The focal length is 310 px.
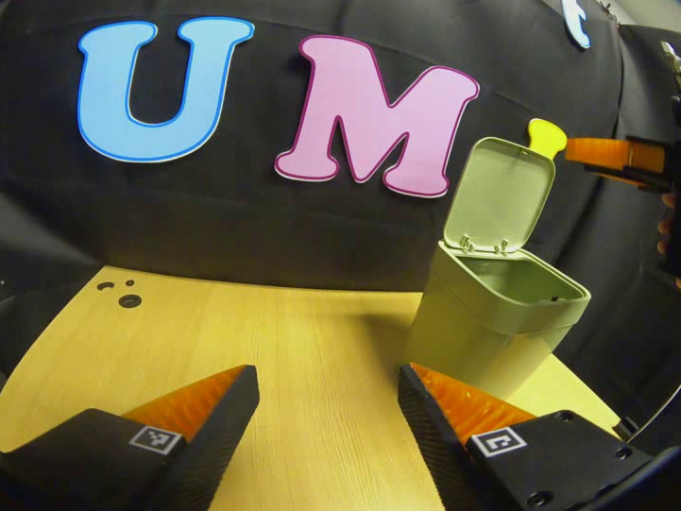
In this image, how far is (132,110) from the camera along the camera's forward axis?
336 mm

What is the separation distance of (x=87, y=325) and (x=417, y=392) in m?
0.605

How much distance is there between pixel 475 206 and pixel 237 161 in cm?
39.5

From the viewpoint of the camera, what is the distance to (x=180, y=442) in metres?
0.068

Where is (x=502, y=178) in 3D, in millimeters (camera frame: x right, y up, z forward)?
(257, 133, 414)

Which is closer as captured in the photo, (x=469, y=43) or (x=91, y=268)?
(x=469, y=43)

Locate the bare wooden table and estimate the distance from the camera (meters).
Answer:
(289, 341), 0.544 meters

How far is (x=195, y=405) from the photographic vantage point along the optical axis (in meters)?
0.100

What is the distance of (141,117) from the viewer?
34.9cm

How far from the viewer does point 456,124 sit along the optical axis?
477 mm

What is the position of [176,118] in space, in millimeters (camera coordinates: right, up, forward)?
(-251, 234, 369)

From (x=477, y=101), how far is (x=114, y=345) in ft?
2.697

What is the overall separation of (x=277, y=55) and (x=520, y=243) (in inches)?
21.42

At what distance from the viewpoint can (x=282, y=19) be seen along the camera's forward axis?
0.997ft

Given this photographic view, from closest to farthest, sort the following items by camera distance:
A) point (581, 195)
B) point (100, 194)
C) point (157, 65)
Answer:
point (157, 65) → point (100, 194) → point (581, 195)

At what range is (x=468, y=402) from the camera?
0.106 metres

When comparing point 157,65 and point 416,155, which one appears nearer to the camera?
point 157,65

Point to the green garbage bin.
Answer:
[491,314]

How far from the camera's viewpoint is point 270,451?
1.040 ft
